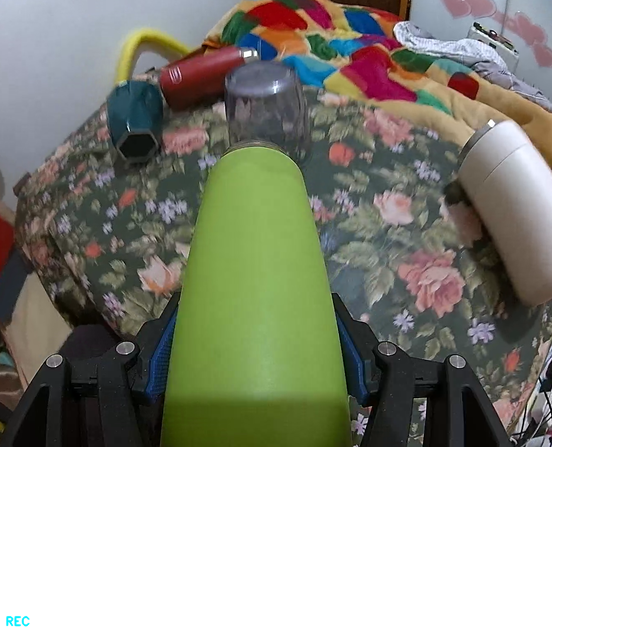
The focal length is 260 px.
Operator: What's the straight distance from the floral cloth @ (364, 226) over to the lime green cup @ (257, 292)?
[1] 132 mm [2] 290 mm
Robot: 1
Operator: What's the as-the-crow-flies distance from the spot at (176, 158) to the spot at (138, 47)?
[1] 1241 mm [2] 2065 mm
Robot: 1
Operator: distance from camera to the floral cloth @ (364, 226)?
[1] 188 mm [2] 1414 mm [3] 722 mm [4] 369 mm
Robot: 1
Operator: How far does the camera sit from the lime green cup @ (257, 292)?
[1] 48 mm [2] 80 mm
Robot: 2
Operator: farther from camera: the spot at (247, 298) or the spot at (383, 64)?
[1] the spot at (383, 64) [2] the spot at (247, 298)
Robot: 1
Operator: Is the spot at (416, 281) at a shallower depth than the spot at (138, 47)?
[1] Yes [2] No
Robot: 1
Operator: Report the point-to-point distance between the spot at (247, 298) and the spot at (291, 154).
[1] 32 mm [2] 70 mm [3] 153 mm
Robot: 3
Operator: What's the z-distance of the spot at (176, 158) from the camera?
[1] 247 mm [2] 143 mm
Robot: 1
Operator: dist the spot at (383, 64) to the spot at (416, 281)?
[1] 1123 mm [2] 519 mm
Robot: 2
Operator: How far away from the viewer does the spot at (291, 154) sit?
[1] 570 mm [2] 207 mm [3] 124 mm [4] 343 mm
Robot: 2
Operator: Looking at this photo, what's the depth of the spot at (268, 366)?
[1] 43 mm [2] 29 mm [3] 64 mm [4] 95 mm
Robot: 3
